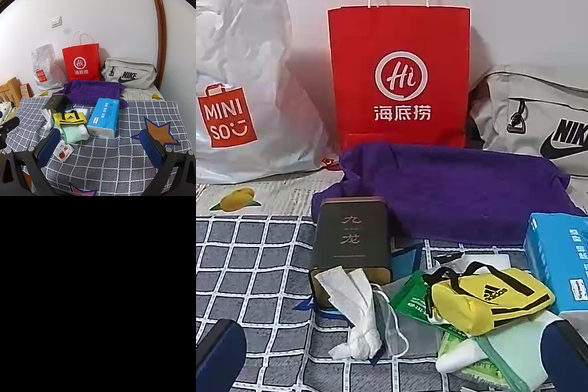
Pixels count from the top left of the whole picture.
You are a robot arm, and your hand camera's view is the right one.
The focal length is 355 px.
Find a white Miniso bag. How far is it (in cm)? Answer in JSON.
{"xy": [238, 87], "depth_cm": 45.0}
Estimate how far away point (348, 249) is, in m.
0.34
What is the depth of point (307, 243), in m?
0.43
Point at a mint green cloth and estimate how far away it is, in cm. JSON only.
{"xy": [515, 354], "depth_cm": 25.3}
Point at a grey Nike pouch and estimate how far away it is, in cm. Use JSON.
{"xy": [557, 129], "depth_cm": 56.2}
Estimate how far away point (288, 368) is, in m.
0.29
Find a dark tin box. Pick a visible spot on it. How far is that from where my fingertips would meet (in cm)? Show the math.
Where the fingertips would meet: pixel (393, 313), depth: about 13.1 cm
Dark tin box: pixel (351, 239), depth: about 35.5 cm
Ahead = object depth - fingertip depth = 35.5 - 13.1 = 22.4 cm
Right of the fingertips: about -4.3 cm
Down from the fingertips: about -1.6 cm
Total distance = sqrt(ahead^2 + right^2 + down^2) = sqrt(22.4^2 + (-4.3)^2 + (-1.6)^2) = 22.9 cm
